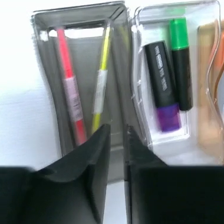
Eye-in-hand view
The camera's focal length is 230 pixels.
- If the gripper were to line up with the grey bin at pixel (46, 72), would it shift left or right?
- Left
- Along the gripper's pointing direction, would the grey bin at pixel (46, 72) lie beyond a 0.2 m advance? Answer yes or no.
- No
